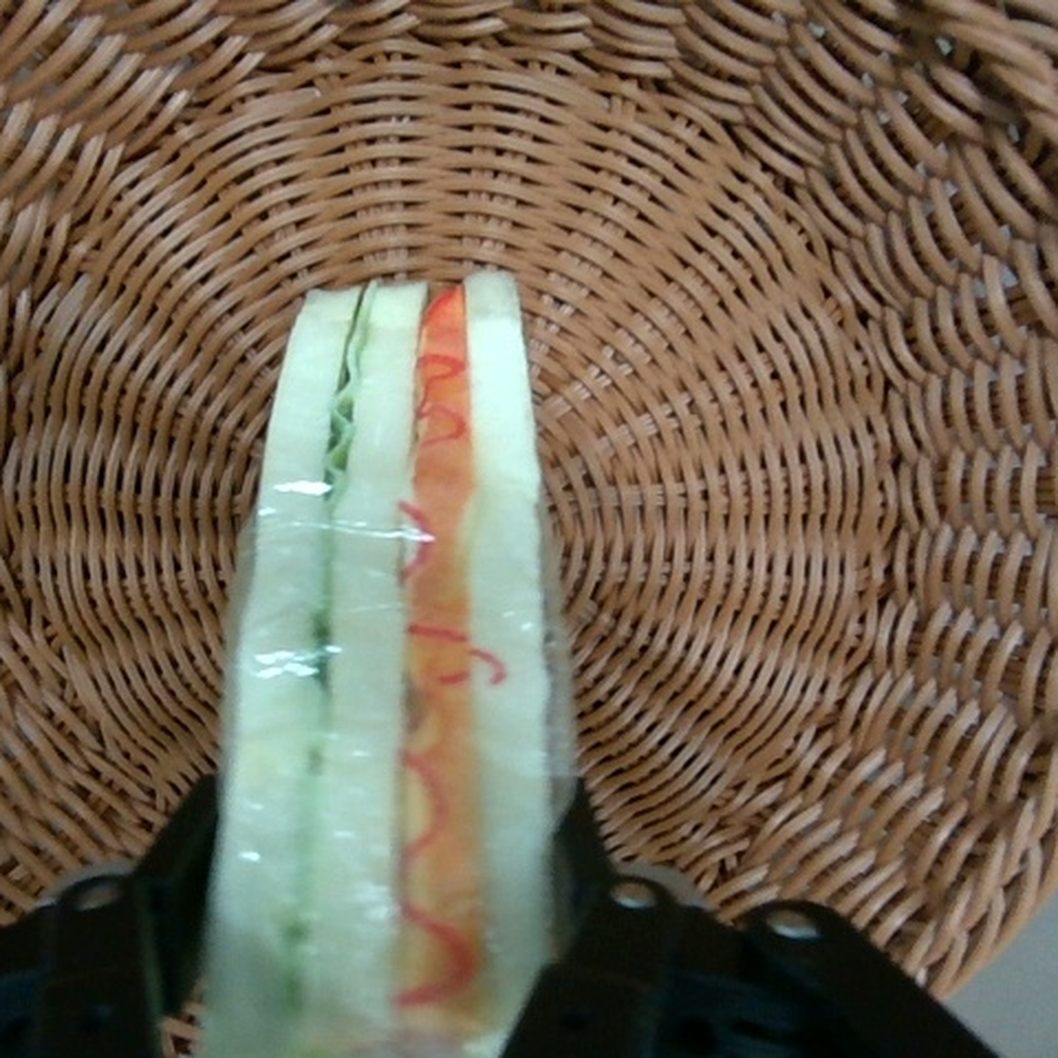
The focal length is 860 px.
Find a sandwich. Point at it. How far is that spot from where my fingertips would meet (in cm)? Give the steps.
Where the fingertips would meet: pixel (396, 814), depth ≈ 16.3 cm
Sandwich: pixel (389, 728), depth ≈ 14.0 cm
Ahead = object depth − fingertip depth = 14.0 − 16.3 = -2.3 cm
Right of the fingertips ≈ 0.1 cm
Down from the fingertips ≈ -2.2 cm
Total distance = √(ahead² + right² + down²) = √((-2.3)² + 0.1² + (-2.2)²) = 3.2 cm
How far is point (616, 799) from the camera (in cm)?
22.4
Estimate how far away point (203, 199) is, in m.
0.193
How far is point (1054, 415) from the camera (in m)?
0.170
